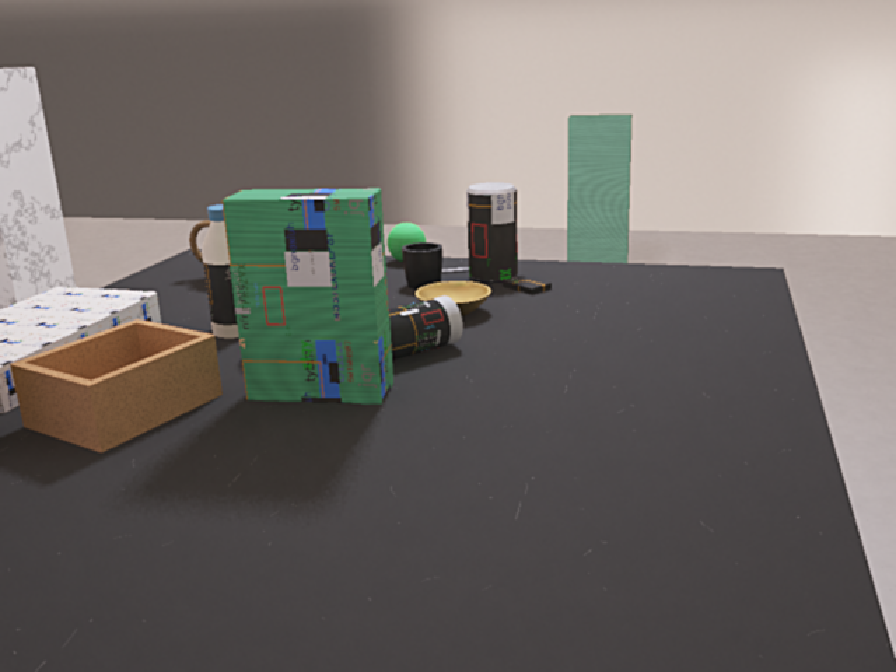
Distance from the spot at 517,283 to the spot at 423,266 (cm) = 12.1
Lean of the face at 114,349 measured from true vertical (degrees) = 0
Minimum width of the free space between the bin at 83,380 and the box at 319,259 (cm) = 2.9
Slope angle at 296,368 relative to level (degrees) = 90
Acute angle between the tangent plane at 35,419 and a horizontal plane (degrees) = 90
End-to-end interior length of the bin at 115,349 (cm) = 11.9
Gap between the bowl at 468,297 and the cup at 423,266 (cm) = 6.0
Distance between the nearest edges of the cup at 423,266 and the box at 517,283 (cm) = 8.0
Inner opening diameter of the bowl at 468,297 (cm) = 8.3
